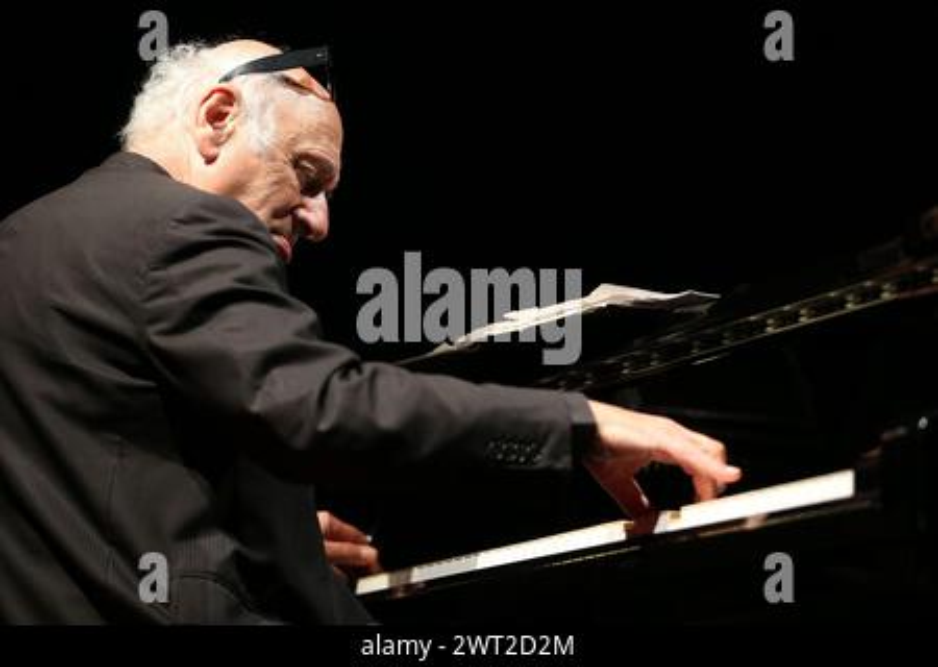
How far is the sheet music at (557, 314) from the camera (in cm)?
615.5
